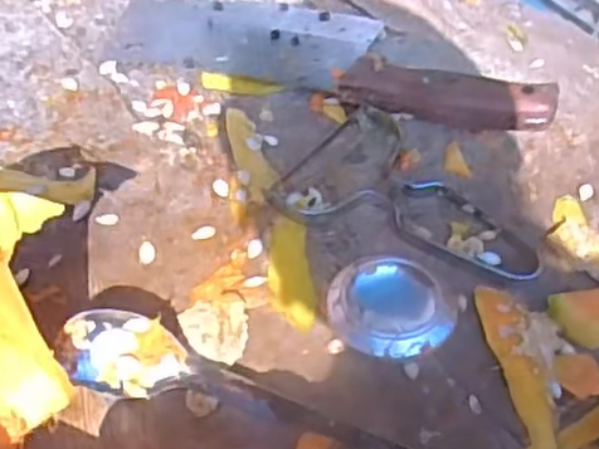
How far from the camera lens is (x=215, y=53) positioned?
0.53 m

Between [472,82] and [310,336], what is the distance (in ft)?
0.60

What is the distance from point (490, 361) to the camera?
384 millimetres

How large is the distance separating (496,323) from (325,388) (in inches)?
3.63

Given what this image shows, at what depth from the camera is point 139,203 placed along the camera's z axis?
45.0 cm

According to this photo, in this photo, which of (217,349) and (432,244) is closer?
(217,349)

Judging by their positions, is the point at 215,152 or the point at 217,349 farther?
the point at 215,152

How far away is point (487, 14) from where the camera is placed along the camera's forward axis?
0.57 meters

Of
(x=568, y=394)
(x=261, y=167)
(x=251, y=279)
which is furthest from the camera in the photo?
(x=261, y=167)

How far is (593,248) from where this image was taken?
0.42 metres

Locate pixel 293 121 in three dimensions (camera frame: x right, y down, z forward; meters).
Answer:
(-0.003, -0.062, 0.489)

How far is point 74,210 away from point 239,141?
100mm

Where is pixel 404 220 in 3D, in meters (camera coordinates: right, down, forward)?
(0.057, -0.002, 0.433)

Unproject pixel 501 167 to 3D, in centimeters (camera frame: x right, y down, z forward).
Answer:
(11.8, -3.3, 46.7)

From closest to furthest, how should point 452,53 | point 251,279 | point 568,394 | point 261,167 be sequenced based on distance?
1. point 568,394
2. point 251,279
3. point 261,167
4. point 452,53

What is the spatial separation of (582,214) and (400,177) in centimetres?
10.2

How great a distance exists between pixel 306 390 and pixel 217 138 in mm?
176

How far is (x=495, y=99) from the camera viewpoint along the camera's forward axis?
1.500 feet

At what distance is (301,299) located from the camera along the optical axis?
0.41 metres

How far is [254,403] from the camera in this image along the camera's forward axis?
1.201ft

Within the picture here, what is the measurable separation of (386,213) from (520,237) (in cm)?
7.3

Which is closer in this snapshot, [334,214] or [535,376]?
[535,376]

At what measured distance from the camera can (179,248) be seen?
43.0cm
